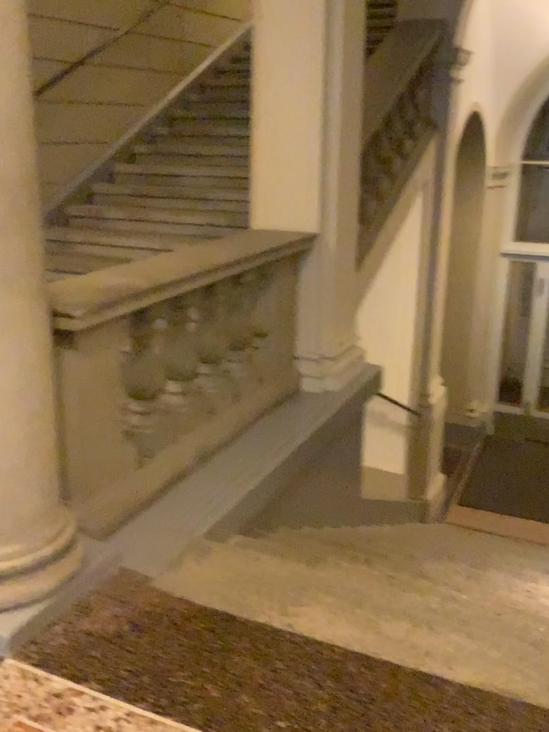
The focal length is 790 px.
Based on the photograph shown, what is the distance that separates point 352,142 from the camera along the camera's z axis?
422 cm

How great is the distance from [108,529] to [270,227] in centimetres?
205

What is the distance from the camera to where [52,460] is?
2.59 meters

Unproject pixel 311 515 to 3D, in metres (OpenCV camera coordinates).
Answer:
(0.21, 0.84, 4.47)

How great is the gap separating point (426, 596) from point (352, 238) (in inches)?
91.5

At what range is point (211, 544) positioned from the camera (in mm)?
2842

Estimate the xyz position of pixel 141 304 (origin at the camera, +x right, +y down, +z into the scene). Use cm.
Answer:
(-50, -23, 296)

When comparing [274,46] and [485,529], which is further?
[485,529]

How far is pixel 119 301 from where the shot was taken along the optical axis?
283 centimetres

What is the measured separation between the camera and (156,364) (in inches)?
127

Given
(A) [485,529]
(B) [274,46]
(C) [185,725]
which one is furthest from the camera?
(A) [485,529]

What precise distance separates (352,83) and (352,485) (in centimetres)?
229

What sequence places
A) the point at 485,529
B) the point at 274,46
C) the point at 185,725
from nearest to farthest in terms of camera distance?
the point at 185,725
the point at 274,46
the point at 485,529

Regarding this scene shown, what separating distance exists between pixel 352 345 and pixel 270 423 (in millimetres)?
957

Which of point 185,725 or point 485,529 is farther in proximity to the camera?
point 485,529

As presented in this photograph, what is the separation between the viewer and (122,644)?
7.39ft

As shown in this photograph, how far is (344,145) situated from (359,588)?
2476 millimetres

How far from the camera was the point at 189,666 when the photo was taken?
7.14 feet

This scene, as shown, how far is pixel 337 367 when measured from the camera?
14.9 feet

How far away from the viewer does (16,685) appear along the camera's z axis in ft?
6.85

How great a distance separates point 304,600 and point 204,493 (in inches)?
34.0

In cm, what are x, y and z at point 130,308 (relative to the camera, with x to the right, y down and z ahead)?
(-53, -21, 290)
